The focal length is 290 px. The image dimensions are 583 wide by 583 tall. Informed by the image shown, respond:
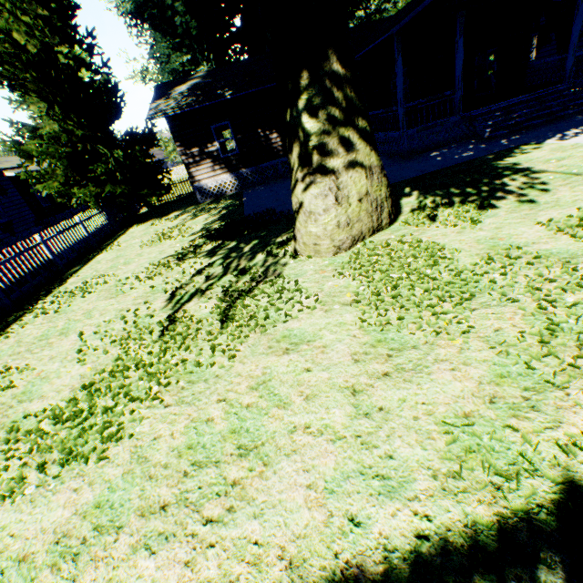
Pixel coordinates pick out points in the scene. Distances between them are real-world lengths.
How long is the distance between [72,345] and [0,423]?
171cm

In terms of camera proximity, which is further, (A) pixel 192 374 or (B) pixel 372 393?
(A) pixel 192 374

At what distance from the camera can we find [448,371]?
9.85 feet

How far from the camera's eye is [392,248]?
567 cm

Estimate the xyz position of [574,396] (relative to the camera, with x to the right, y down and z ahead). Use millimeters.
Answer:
(2397, 892, 2471)

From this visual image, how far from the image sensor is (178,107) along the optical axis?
14.1 meters

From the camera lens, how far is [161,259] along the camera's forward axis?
920 centimetres

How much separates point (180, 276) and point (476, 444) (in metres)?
6.84

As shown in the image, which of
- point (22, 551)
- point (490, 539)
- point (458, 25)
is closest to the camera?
point (490, 539)

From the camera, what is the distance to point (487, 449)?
2271 mm

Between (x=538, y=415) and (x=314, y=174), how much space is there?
16.8ft

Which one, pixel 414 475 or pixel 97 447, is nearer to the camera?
pixel 414 475

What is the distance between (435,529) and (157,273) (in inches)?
315

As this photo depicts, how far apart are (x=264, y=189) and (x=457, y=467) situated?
49.2 ft

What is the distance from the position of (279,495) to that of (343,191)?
5323 mm

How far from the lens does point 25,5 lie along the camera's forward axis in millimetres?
11367

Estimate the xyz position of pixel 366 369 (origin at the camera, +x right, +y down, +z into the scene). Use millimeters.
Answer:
(850, 881, 3297)

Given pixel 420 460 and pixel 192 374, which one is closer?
pixel 420 460

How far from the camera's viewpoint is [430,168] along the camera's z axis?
34.0 ft

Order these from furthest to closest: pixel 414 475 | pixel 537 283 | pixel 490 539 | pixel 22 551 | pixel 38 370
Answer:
1. pixel 38 370
2. pixel 537 283
3. pixel 22 551
4. pixel 414 475
5. pixel 490 539

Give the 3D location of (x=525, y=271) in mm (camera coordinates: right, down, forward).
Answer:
(3253, -273, 4059)

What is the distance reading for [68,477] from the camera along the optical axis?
3.07m

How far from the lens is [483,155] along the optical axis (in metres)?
10.0
